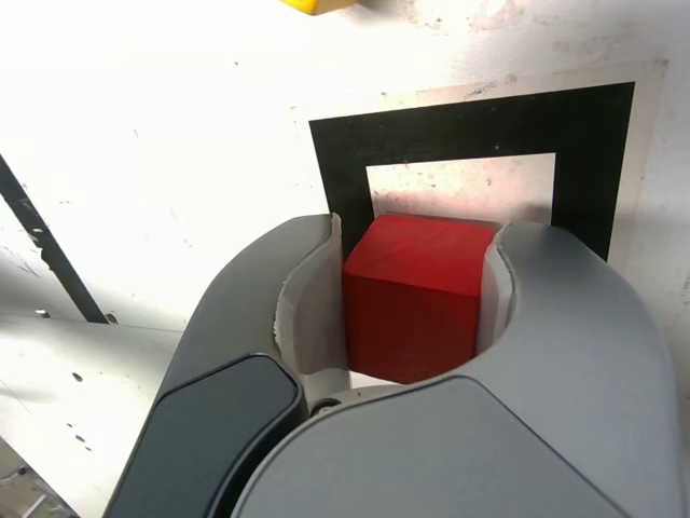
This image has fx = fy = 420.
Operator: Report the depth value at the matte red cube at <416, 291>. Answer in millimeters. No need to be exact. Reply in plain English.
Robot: The matte red cube at <416, 291> sits 113 millimetres from the camera.
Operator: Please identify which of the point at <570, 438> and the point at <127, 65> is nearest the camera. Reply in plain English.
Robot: Looking at the point at <570, 438> and the point at <127, 65>, what sits nearer the lens is the point at <570, 438>.
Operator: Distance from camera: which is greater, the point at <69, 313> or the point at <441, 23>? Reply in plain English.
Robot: Of the point at <69, 313> and the point at <441, 23>, the one with the larger depth is the point at <69, 313>.
